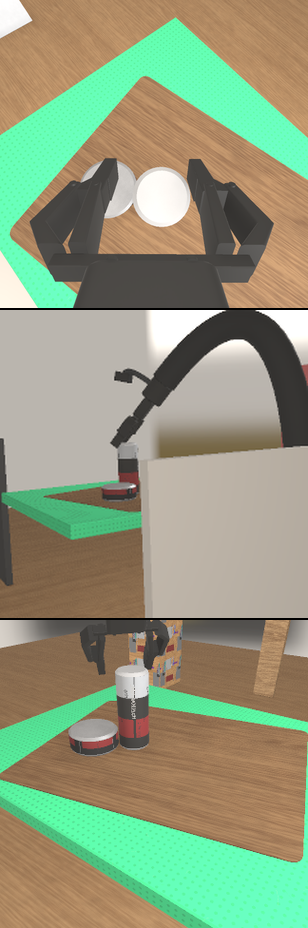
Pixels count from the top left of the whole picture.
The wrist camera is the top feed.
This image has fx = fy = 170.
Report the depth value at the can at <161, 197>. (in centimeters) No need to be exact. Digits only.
15
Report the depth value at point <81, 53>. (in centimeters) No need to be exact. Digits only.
128
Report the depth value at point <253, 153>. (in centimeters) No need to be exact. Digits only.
30
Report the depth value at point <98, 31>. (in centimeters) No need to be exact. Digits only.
133
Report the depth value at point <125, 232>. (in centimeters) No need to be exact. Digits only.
26
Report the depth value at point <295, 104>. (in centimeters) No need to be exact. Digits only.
126
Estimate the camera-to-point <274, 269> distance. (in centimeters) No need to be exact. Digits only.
26
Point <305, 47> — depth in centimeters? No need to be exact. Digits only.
139
